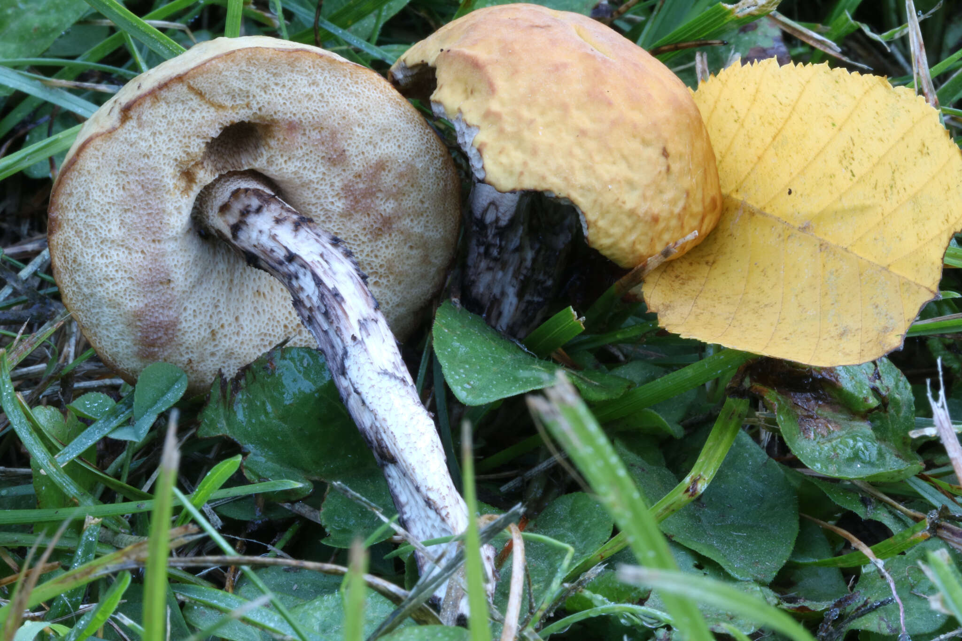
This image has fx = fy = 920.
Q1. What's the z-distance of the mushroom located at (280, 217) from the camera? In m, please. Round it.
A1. Relative to the camera, the mushroom located at (280, 217) sits at a depth of 0.17 metres.

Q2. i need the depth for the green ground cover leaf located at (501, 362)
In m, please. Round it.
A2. The z-distance from the camera to the green ground cover leaf located at (501, 362) is 0.16 metres.

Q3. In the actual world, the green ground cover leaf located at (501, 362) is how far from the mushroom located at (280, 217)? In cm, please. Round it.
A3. The green ground cover leaf located at (501, 362) and the mushroom located at (280, 217) are 5 centimetres apart.

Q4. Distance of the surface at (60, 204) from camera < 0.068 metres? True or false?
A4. False.

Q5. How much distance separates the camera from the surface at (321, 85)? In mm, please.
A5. The surface at (321, 85) sits 159 millimetres from the camera.

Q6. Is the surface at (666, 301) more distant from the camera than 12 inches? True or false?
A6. False.

